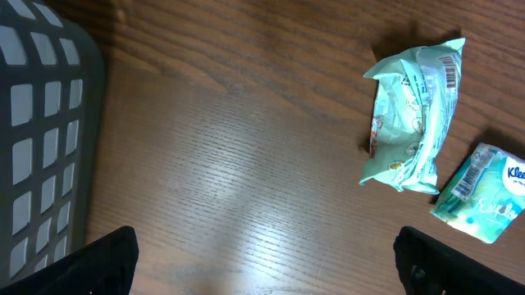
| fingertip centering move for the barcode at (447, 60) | right: 0.133 m, up: 0.045 m |
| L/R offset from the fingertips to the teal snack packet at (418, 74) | right: 0.107 m |
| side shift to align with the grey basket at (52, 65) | left: 0.128 m |
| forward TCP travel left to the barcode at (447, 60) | 0.129 m |
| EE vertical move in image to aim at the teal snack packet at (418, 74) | up |
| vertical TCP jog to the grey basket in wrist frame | up: 0.047 m |
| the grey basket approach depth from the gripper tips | 0.094 m |
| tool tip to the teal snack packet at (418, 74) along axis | 0.115 m |
